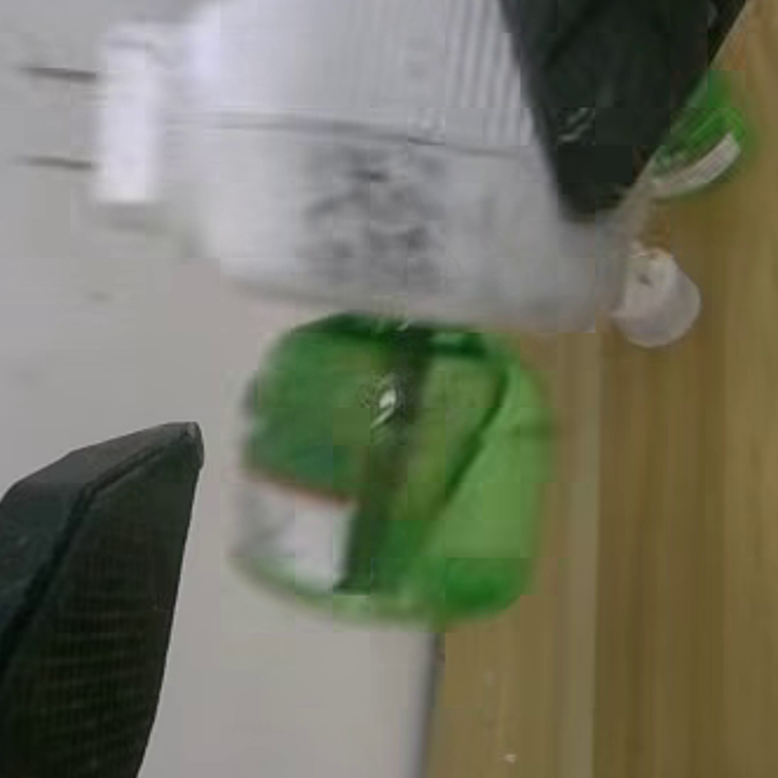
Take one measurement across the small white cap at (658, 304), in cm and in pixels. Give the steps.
Actual size ≈ 2.8 cm
Edges: (645, 345), (674, 258)
Size in pixels = √((674 − 645)² + (345 − 258)²) = 92 px
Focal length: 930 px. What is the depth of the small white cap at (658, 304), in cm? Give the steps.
Depth = focal length × actual size / size in pixels = 930 × 2.8 / 92 = 28.3 cm
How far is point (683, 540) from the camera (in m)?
0.26
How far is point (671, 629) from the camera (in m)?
0.24
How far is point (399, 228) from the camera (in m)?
0.10
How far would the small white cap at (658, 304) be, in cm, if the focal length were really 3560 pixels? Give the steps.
Depth = focal length × actual size / size in pixels = 3560 × 2.8 / 92 = 108.3 cm
